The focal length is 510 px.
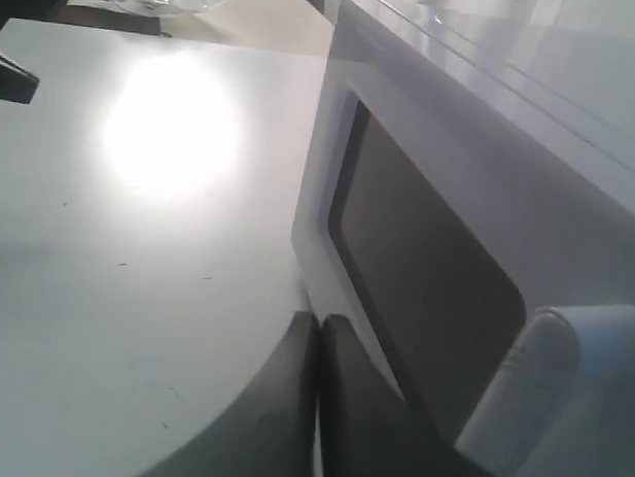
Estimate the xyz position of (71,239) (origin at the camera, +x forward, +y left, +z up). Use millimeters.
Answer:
(485, 232, -1)

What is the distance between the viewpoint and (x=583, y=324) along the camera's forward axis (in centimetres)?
13.9

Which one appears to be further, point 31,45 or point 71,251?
point 31,45

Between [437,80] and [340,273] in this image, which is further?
[340,273]

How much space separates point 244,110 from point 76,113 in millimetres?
239

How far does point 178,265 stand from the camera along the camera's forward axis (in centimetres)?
48.4

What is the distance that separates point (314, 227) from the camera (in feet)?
1.533

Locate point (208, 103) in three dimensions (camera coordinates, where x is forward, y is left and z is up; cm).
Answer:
(79.4, 17.2, 21.3)

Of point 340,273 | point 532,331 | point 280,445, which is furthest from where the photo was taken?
point 340,273

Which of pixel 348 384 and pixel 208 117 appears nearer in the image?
pixel 348 384

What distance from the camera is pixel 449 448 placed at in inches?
2.68

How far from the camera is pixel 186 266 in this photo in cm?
48.6

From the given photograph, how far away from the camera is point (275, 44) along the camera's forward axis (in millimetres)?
1031

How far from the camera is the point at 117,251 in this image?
1.581 feet

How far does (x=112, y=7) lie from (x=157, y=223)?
706 mm

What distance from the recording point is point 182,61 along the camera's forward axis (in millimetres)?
921

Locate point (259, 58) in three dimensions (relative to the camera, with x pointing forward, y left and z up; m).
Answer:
(1.011, 0.116, 0.362)

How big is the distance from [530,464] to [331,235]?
1.001ft

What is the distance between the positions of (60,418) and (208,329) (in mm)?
124

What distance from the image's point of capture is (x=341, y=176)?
0.426 metres

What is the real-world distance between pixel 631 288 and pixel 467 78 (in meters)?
0.135

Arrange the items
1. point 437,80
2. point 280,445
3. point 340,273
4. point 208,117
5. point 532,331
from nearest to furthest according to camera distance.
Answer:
point 280,445 → point 532,331 → point 437,80 → point 340,273 → point 208,117

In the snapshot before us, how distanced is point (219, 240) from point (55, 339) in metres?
0.182
